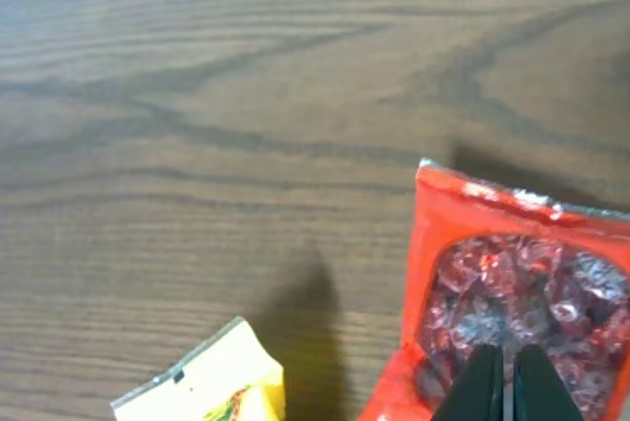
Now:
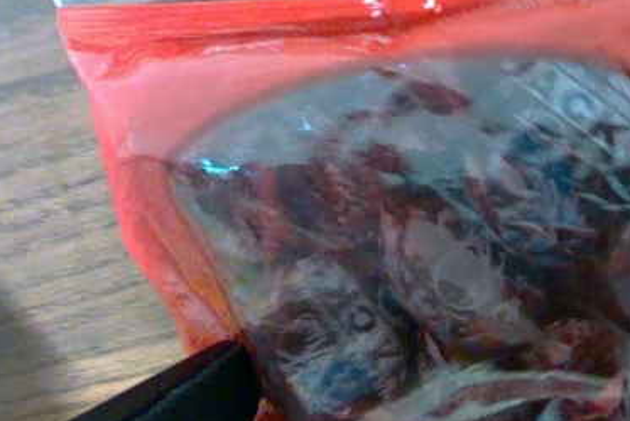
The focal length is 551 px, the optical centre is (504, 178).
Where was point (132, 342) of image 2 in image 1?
[374, 312]
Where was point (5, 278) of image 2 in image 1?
[332, 264]
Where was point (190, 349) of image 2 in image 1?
[412, 320]
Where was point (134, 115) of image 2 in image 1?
[435, 225]
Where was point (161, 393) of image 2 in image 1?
on the gripper
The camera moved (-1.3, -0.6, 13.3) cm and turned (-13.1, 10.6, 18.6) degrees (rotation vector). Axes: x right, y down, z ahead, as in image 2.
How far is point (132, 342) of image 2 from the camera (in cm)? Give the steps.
Match in image 1: (374, 312)
Lens distortion: small
Corrected for the turn = (374, 312) rotated by (13.1, -10.6, -18.6) degrees = (300, 240)
Disparity in x = 300 - 132 = 168 px
Pixels from centre = 300 - 504 = -204 px
Depth = (focal length * move right - pixels from centre * move ahead) / disparity = (551 * (-1.3) - (-204) * 13.3) / 168 = (-716.3 - (-2713.2)) / 168 = 1996.9 / 168 = 11.9 cm
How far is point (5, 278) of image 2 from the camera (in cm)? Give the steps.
Match in image 1: (332, 264)
Lens distortion: too large to triangulate
Estimated depth ~ 11.9 cm
